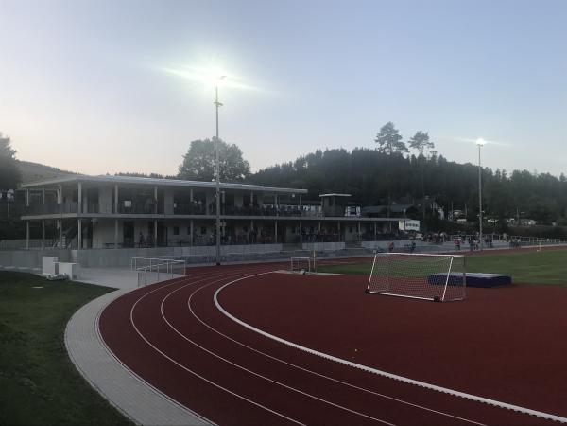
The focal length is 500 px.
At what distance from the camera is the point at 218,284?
2797cm

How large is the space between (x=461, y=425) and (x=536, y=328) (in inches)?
337

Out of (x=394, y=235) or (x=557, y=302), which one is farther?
(x=394, y=235)

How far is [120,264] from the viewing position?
127 ft

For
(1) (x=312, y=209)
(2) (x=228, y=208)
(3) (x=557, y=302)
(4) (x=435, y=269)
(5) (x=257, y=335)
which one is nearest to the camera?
(5) (x=257, y=335)

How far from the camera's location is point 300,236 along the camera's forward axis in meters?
56.1

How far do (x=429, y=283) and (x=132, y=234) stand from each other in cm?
2769

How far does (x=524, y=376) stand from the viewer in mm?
9977

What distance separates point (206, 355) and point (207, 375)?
166 cm

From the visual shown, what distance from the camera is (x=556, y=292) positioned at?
22.8 metres

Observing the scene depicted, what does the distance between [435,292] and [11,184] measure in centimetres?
6183

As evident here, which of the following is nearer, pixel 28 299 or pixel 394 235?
pixel 28 299

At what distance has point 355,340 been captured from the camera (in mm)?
13680

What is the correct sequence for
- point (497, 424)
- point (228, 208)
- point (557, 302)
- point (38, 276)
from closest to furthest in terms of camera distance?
1. point (497, 424)
2. point (557, 302)
3. point (38, 276)
4. point (228, 208)

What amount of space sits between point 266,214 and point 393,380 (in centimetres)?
4274

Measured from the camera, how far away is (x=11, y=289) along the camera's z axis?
25.8 metres

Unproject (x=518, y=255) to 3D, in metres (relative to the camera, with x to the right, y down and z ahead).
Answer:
(24.85, 4.45, 52.62)

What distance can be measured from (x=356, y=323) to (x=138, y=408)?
9.22 m

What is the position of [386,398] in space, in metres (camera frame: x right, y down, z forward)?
(1.81, 3.27, 8.80)

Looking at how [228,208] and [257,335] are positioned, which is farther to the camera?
[228,208]

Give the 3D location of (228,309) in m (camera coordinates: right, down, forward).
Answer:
(-2.14, 3.72, 19.27)

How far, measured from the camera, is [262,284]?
28016 millimetres

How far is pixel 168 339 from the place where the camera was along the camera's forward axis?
1396 cm
